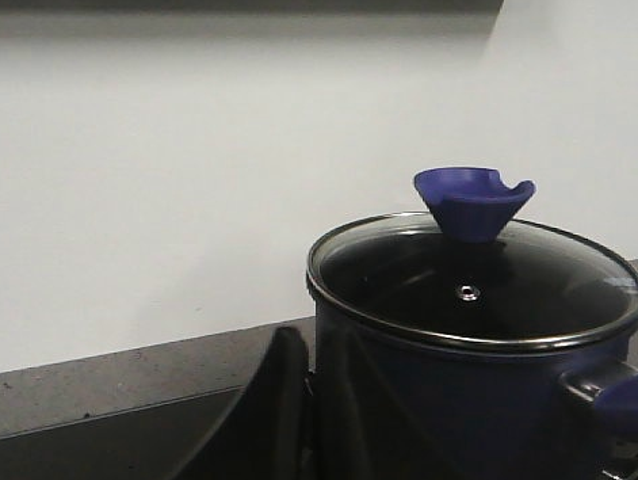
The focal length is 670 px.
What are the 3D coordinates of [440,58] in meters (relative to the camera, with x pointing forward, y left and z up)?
(0.580, -0.108, 0.159)

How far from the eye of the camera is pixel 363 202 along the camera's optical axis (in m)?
0.60

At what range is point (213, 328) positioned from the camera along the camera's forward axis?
594 millimetres

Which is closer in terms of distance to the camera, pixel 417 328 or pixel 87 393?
pixel 417 328

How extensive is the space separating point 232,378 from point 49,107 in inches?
9.77

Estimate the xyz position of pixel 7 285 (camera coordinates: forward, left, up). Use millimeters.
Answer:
(508, 234, -34)

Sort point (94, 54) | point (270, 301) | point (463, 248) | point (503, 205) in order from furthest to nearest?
point (270, 301) > point (94, 54) > point (463, 248) > point (503, 205)

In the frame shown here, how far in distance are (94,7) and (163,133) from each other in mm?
103

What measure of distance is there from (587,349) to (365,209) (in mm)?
343

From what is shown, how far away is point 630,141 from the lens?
697mm

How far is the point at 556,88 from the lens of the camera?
63.8 centimetres

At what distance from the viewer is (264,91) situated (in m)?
0.53

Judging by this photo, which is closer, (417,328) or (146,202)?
(417,328)

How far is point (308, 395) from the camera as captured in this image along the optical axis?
0.301 ft

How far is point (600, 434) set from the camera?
0.29m

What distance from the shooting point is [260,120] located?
536 millimetres

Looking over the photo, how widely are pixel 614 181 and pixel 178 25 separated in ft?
1.58

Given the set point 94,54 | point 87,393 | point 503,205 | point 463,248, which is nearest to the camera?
point 503,205

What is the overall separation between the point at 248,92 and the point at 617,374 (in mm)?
347

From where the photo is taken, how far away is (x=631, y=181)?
715 mm

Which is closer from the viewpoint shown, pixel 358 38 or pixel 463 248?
pixel 463 248

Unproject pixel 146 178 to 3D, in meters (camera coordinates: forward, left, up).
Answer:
(0.517, 0.134, 0.048)

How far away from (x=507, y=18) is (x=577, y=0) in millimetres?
79
